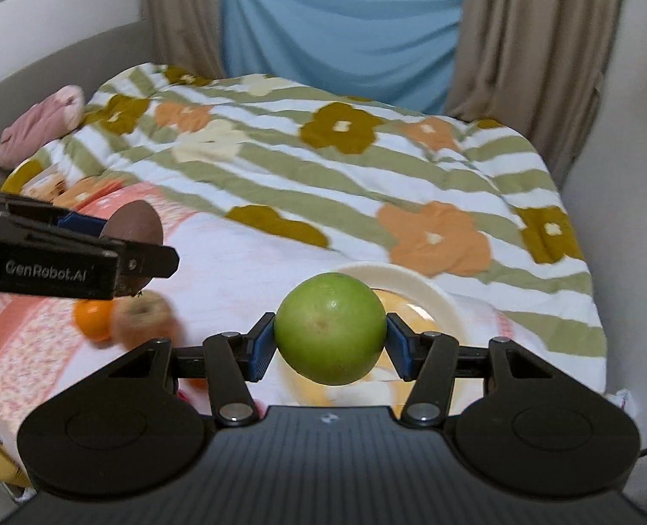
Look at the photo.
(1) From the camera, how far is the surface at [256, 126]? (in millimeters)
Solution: 942 mm
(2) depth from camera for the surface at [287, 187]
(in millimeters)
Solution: 772 mm
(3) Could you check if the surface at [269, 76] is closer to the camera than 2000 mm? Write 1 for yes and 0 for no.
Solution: 1
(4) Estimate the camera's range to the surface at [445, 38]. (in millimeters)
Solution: 1024 mm
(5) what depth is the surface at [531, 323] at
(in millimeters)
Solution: 516 mm
